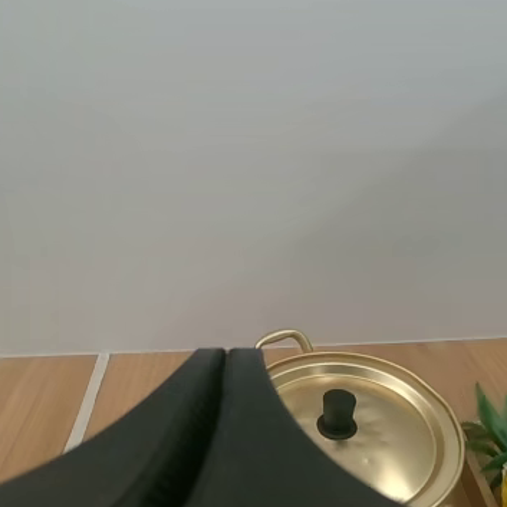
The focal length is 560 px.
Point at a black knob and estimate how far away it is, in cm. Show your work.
Pixel: (338, 424)
Edge pixels: (337, 389), (337, 438)
Size in the image = 438 − 389 = 49 px
Real size ≈ 3.3 cm
Distance from the camera = focal length × real size ÷ size in the image = 560 × 3.3 ÷ 49 = 37.7 cm
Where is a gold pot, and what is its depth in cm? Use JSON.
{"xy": [372, 414], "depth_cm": 40.0}
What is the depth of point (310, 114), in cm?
49.6
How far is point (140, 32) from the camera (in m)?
0.456
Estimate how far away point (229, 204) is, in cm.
52.7
